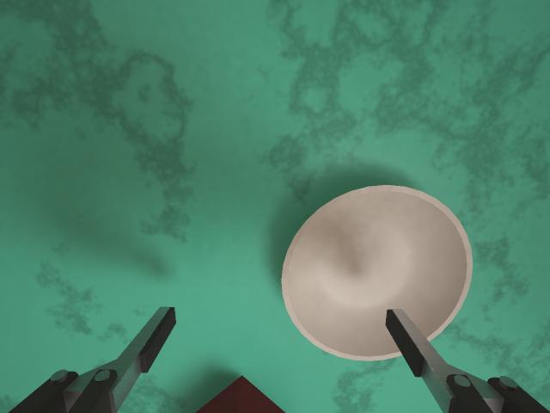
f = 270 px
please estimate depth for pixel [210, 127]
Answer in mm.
142 mm

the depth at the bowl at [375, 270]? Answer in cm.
15.9 cm

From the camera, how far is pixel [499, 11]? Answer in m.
0.133 m

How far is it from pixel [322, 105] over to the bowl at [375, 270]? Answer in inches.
3.9 in

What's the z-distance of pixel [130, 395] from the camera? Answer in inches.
7.1 in

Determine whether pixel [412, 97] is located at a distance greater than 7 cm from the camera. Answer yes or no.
yes

